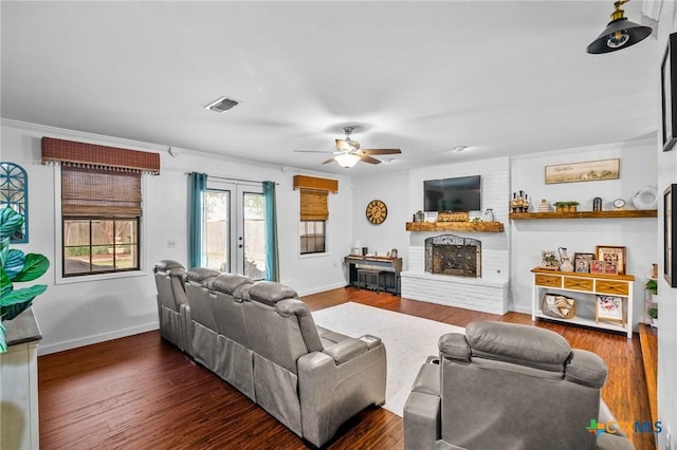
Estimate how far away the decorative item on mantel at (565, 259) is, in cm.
483.6
